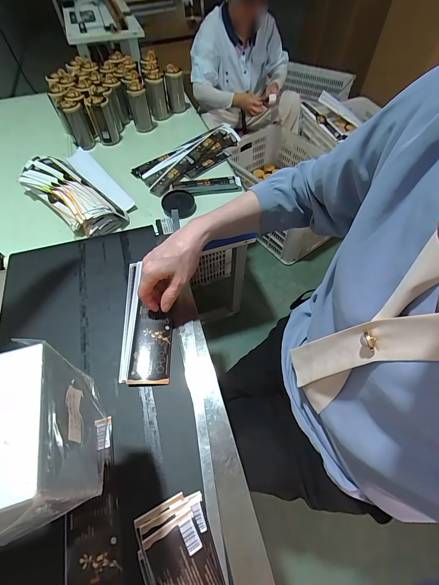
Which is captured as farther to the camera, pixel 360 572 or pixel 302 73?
pixel 302 73

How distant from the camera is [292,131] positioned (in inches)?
60.94

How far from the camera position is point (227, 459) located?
38.7cm

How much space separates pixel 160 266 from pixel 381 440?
0.355m

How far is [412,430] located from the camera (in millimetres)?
252

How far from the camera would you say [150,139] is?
102.5cm

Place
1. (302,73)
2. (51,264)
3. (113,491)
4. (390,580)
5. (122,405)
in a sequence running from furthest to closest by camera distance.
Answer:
(302,73)
(390,580)
(51,264)
(122,405)
(113,491)

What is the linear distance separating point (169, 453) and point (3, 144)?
1.210 m

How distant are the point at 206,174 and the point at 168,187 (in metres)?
0.131

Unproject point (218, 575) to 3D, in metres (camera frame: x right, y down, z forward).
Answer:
(-0.001, 0.320, 0.318)

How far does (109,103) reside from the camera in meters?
0.909

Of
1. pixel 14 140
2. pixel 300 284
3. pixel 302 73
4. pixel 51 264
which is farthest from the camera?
pixel 302 73

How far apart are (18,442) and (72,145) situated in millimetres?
1045

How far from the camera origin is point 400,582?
0.752 m

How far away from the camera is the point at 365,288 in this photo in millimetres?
305

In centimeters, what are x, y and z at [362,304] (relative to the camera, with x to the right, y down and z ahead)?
(15.6, 1.3, 30.8)

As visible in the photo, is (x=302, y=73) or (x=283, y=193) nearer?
(x=283, y=193)

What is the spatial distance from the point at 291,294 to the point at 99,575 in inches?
44.86

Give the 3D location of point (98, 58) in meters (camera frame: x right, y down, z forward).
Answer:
(-0.707, -1.362, 1.640)

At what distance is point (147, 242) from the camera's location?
602 millimetres

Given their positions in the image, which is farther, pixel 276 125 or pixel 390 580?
pixel 276 125

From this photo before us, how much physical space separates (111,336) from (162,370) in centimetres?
11.7

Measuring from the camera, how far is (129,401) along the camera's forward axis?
427 millimetres
